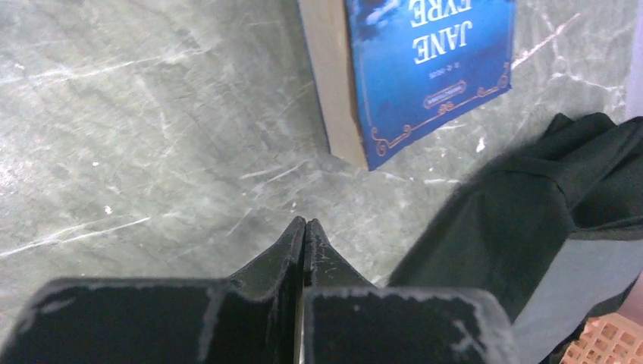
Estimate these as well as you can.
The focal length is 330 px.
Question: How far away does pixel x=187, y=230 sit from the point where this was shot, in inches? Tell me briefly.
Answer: It's 6.8 inches away.

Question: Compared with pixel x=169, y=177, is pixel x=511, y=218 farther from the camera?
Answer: Yes

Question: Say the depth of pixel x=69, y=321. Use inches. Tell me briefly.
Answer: 1.2 inches from the camera.

